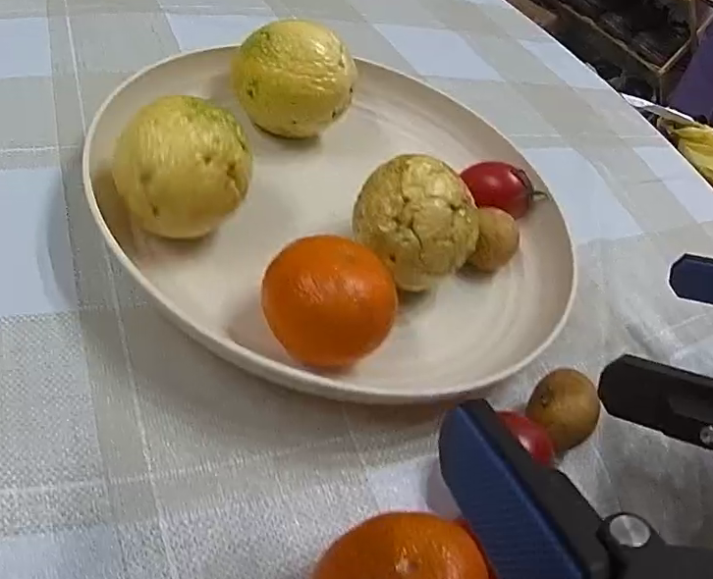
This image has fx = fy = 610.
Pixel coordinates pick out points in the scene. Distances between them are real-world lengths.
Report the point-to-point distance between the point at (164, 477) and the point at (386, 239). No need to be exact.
Somewhere around 126 millimeters.
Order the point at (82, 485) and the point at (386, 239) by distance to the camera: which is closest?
the point at (82, 485)
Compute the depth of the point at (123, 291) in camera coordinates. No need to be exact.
235 millimeters or so.
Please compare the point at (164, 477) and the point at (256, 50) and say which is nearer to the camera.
It looks like the point at (164, 477) is nearer.
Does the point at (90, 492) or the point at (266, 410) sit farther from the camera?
That's the point at (266, 410).
